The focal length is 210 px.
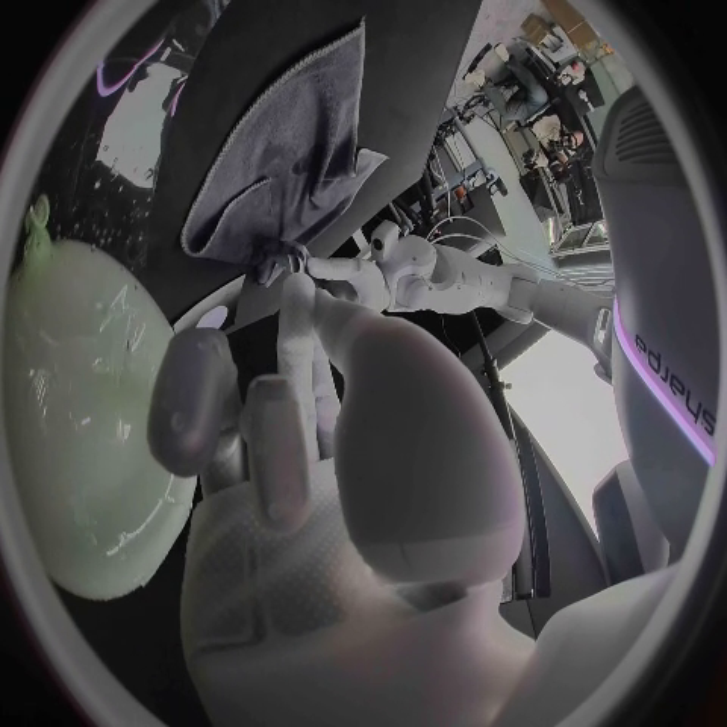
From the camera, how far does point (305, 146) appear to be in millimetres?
157

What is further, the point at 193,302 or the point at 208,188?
the point at 193,302

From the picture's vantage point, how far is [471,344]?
2.711m

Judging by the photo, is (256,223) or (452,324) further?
(452,324)

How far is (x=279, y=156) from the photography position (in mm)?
150

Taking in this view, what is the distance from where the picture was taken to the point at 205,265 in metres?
0.197

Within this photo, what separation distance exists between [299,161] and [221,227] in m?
0.099

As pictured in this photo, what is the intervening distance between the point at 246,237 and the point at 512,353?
287.4 cm

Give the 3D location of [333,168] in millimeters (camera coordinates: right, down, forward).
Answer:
(-30, -198, 212)

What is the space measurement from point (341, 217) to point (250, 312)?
293 millimetres

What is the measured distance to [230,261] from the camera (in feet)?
0.727

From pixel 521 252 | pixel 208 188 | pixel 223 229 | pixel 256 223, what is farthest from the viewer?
pixel 521 252

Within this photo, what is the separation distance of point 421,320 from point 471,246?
150.4 cm

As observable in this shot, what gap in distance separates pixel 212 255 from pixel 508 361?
2.806m

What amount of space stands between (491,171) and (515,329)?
7.045ft

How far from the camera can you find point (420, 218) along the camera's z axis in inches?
24.66

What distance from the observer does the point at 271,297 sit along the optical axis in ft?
1.667

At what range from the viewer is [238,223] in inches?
7.20

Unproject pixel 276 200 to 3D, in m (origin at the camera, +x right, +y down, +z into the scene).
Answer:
(-0.098, -0.158, 0.204)

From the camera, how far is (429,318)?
2.642m

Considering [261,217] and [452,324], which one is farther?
[452,324]

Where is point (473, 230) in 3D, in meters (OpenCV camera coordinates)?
(0.749, -0.694, 1.091)

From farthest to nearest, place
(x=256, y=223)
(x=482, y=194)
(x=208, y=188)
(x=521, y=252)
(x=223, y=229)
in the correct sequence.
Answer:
(x=521, y=252) > (x=482, y=194) > (x=256, y=223) > (x=223, y=229) > (x=208, y=188)
